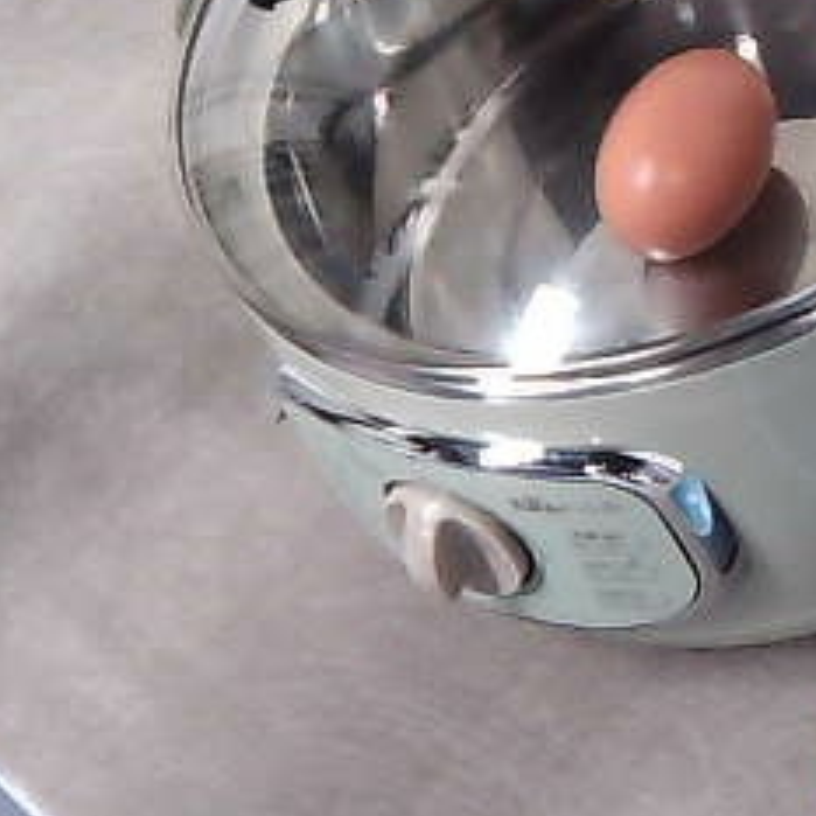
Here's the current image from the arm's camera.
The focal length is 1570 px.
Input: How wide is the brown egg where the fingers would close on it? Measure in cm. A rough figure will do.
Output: ~5 cm
